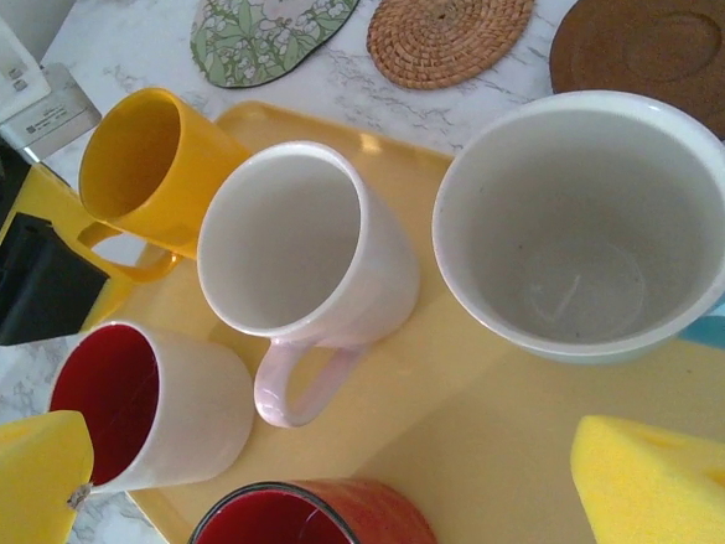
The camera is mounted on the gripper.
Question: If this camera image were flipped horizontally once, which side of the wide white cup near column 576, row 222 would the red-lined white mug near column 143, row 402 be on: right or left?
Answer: Right.

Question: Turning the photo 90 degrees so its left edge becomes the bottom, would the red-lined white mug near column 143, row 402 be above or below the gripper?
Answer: Below.

